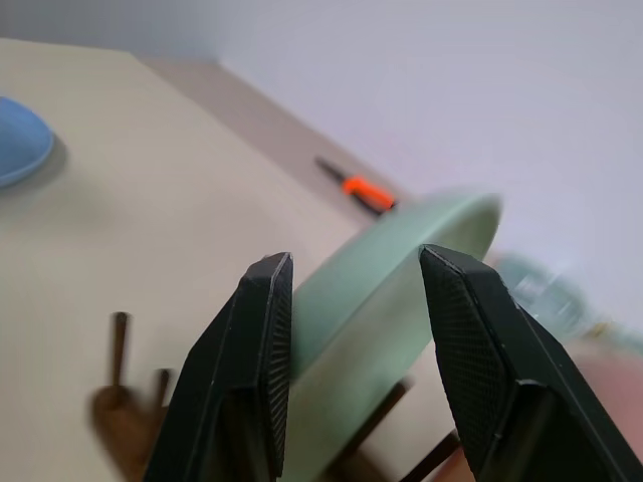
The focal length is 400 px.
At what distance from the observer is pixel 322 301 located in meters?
0.09

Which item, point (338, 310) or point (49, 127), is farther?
point (49, 127)

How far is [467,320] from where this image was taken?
70 millimetres

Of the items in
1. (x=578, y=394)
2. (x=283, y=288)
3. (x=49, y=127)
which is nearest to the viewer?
(x=578, y=394)

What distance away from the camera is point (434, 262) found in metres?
0.09

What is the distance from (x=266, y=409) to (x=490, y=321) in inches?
1.53

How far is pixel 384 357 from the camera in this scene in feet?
0.61

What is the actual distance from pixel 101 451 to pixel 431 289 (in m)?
0.24

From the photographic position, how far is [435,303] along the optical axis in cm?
8.6

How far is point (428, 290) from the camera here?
3.57 inches

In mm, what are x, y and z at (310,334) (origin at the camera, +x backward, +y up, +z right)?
(-86, -20, -1)

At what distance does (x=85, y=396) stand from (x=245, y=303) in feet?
0.78

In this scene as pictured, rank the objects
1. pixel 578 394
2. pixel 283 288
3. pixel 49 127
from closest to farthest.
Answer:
pixel 578 394 < pixel 283 288 < pixel 49 127

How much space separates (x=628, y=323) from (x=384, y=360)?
54.2 cm

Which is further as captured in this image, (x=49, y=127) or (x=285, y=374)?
(x=49, y=127)

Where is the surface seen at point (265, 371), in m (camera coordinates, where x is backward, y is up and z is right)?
(-0.062, -0.020, -0.008)

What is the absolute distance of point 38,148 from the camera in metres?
0.39

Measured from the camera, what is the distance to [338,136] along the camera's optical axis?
0.71 m

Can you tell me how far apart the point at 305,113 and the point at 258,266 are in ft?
2.25

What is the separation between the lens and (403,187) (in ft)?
2.20

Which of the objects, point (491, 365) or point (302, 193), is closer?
point (491, 365)

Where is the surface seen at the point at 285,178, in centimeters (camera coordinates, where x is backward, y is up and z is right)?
(-59.9, 9.4, -4.6)

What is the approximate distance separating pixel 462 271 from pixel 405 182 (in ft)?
2.00
